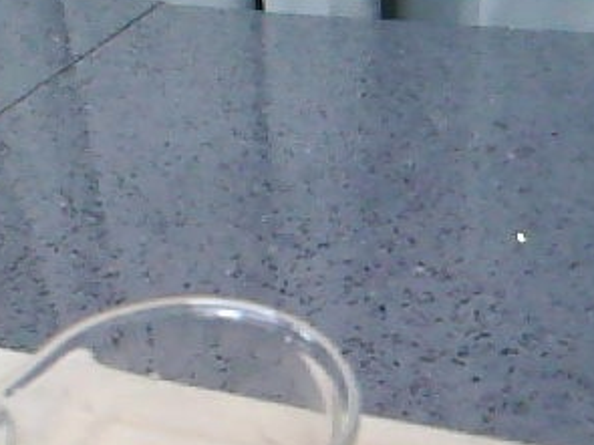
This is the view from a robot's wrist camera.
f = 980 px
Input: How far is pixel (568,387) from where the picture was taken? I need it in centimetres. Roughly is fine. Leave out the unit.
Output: 25
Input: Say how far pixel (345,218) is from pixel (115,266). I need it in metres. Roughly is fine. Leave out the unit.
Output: 0.08
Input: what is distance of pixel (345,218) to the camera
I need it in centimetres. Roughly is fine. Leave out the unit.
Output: 33
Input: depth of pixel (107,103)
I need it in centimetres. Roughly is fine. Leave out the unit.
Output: 42
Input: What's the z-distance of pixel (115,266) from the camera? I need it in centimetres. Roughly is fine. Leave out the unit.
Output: 31
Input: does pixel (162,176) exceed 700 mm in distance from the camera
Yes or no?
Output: no
